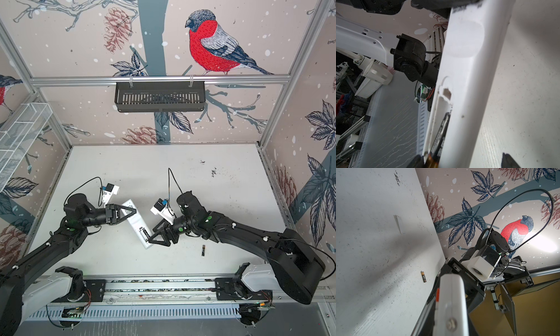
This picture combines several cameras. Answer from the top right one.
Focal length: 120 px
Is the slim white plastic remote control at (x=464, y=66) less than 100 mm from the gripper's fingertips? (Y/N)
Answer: Y
